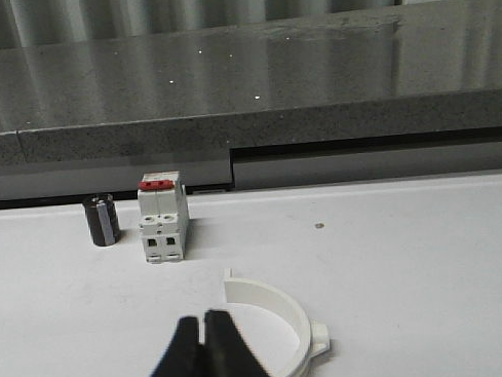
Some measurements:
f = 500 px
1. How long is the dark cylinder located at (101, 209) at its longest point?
Approximately 2.0 inches.
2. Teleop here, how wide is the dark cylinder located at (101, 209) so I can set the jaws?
Approximately 1.1 inches.
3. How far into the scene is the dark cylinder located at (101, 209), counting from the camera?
Approximately 19.2 inches.
